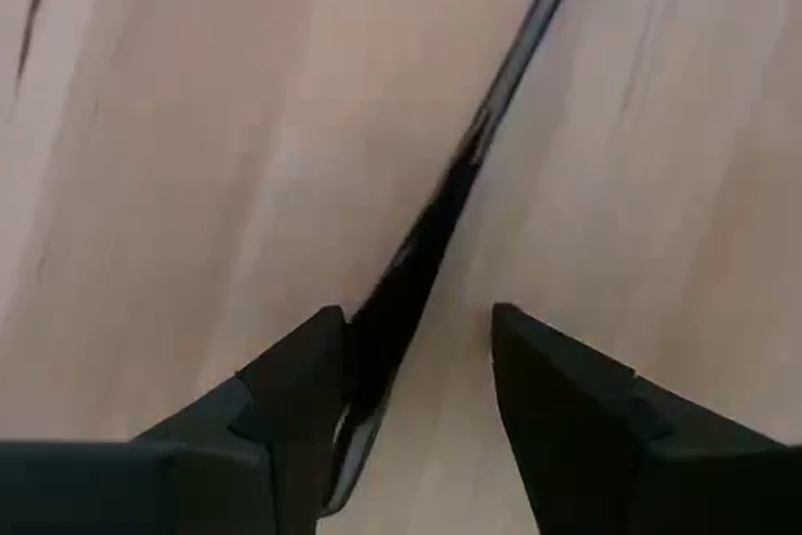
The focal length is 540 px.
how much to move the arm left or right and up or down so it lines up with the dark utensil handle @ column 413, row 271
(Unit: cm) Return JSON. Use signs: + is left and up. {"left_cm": 0.2, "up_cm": 1.6}
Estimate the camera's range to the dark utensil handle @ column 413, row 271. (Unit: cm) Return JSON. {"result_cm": 10.0}
